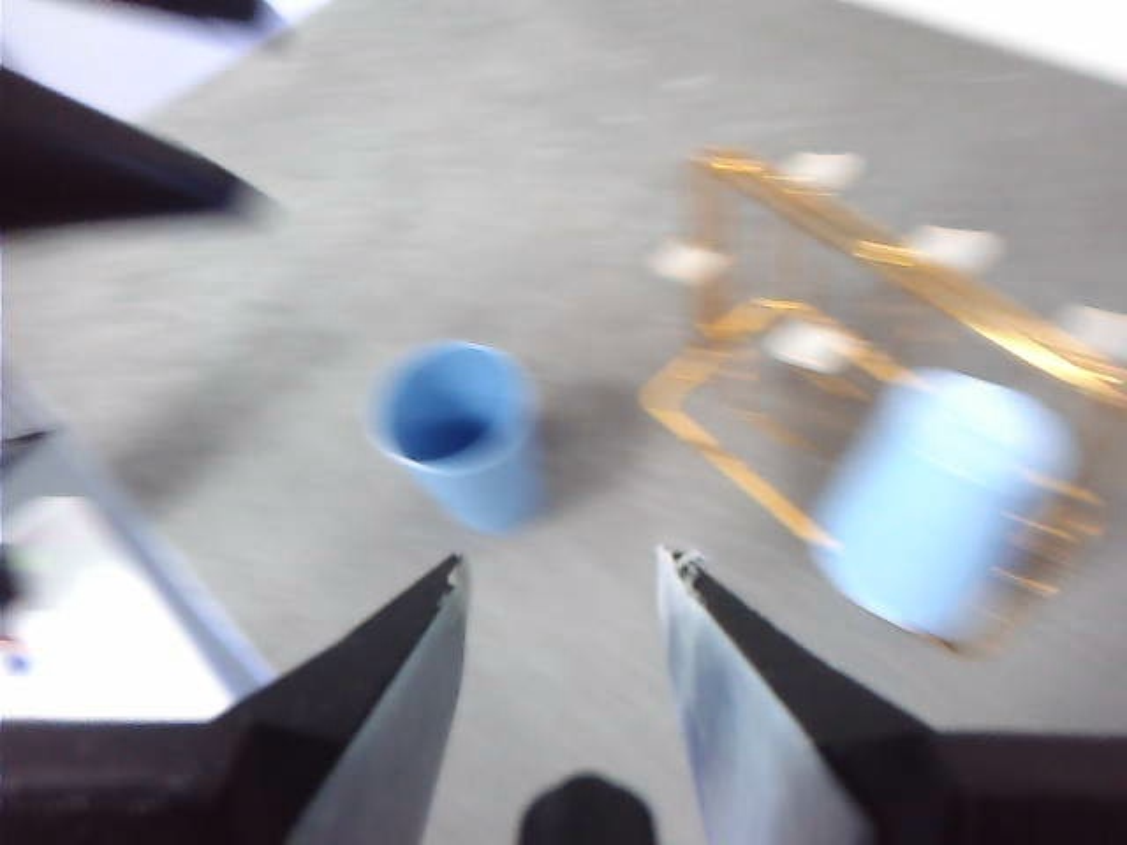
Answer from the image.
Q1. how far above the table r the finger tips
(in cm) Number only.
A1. 32.1

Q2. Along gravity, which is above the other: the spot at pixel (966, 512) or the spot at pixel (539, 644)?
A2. spot at pixel (966, 512)

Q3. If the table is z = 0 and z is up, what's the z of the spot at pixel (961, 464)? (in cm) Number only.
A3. 14.6

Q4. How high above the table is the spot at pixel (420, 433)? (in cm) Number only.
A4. 5.7

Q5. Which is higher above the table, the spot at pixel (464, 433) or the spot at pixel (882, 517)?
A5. spot at pixel (882, 517)

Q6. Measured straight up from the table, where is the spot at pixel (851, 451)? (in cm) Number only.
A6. 0.0

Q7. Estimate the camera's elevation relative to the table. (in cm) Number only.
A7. 44.6

